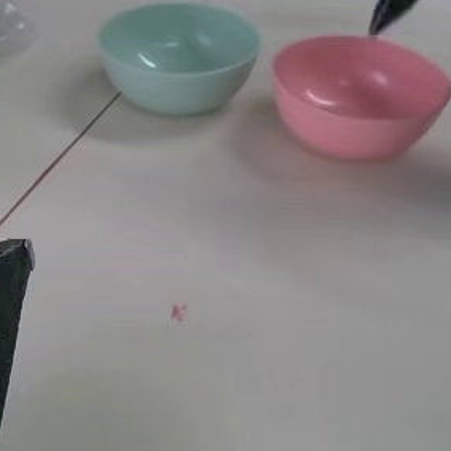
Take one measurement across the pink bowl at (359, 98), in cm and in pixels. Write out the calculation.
Real span ≈ 12.0 cm
Opposite edges: (276, 98), (448, 98)
Span in the image = 448 − 276 = 172 px
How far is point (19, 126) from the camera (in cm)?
45.7
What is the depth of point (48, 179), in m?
0.412
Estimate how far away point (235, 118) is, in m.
0.476
